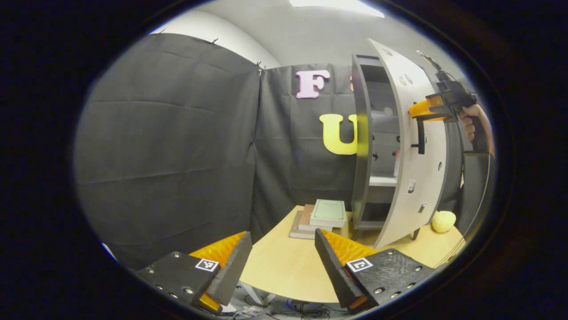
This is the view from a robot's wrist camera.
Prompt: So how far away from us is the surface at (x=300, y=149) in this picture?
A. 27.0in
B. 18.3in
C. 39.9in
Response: C. 39.9in

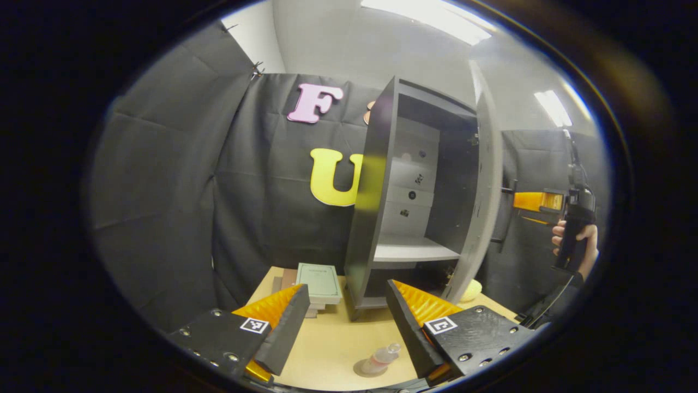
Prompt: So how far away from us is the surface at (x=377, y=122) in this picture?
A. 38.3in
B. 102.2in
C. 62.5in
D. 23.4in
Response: D. 23.4in

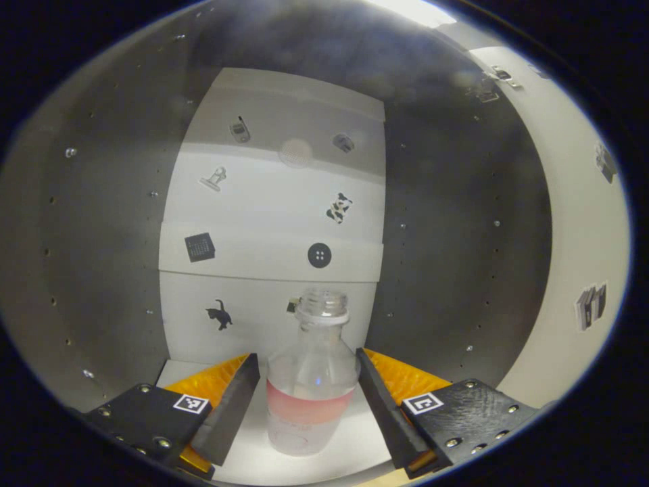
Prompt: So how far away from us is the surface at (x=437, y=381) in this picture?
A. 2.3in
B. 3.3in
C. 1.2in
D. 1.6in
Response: B. 3.3in

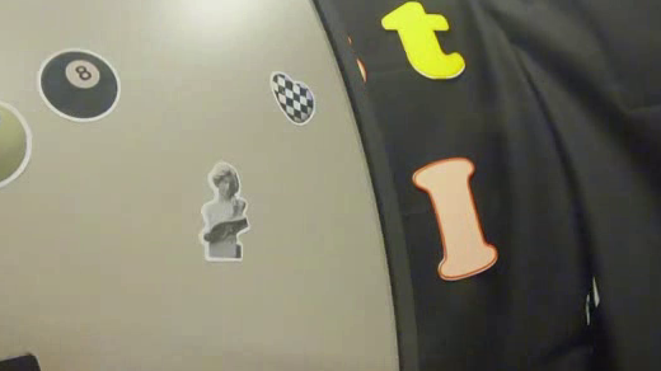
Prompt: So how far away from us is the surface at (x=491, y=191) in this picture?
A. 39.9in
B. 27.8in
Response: A. 39.9in

